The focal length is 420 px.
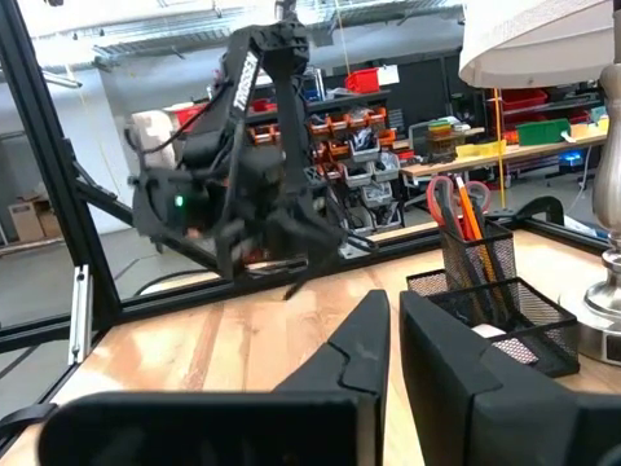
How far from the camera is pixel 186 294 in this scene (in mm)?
722

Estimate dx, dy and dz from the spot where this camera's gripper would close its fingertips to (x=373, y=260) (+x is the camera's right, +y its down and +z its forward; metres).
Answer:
(0.089, 0.029, 0.611)

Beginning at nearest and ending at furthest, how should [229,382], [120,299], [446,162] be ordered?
[229,382] < [120,299] < [446,162]

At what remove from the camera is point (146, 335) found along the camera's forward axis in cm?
63.1

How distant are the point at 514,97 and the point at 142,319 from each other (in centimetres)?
422.6

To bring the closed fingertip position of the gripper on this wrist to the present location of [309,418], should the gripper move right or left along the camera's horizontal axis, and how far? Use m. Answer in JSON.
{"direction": "left", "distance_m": 0.021}

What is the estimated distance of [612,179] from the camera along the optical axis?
330mm

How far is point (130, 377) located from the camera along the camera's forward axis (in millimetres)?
520

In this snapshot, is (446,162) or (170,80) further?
(170,80)

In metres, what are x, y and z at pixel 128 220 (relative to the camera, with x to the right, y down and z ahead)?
(-0.274, -0.019, 0.663)

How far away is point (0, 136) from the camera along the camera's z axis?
487.3 centimetres

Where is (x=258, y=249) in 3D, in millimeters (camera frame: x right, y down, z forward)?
(-57, 18, 478)

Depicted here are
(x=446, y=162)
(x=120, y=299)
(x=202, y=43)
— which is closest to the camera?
(x=120, y=299)

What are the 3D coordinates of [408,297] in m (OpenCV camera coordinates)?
(0.023, 0.015, 0.098)

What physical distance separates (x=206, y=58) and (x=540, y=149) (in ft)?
12.960

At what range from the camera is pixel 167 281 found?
84.0cm

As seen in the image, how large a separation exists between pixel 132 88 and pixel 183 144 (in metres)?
4.995

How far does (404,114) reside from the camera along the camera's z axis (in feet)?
14.533

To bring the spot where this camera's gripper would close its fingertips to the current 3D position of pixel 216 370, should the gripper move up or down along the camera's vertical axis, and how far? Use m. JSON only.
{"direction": "down", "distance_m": 0.138}

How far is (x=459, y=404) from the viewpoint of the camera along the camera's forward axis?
0.060 meters

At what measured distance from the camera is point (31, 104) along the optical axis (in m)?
0.621

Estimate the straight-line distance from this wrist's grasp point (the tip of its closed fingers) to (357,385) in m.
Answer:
0.051

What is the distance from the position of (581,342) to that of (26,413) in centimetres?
57.2

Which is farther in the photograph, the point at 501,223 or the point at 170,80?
the point at 170,80

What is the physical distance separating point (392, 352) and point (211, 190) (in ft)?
0.904

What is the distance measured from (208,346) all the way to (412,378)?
1.649 ft
